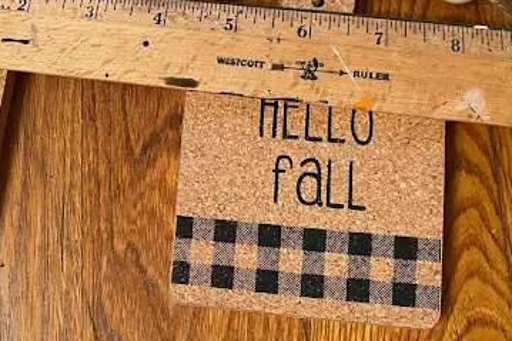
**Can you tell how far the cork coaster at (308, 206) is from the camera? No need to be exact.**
Approximately 327 millimeters

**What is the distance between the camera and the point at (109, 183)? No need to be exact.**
Approximately 344 millimeters

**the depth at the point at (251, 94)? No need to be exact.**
Approximately 326 millimeters

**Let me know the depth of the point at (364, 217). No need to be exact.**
Approximately 325 millimeters

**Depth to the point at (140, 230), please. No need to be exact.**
Approximately 339 millimeters

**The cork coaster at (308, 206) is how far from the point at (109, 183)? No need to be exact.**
Approximately 66 millimeters

